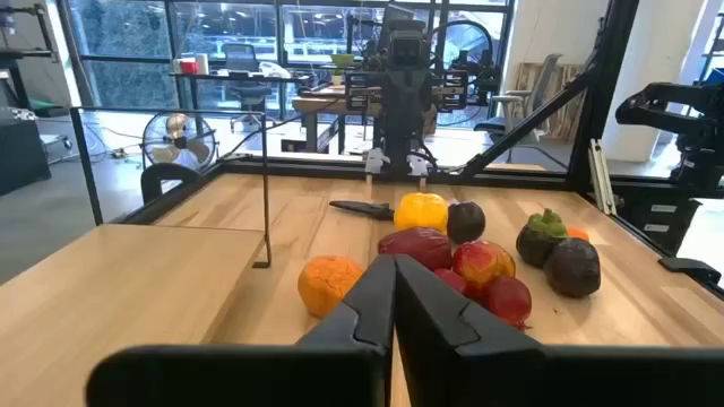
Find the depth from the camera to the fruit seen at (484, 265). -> Somewhere near 37.3 cm.
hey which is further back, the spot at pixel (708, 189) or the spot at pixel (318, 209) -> The farther one is the spot at pixel (708, 189).
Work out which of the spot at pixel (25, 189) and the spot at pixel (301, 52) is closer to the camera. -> The spot at pixel (25, 189) is closer.
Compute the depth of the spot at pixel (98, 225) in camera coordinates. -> 42.7 cm, roughly.
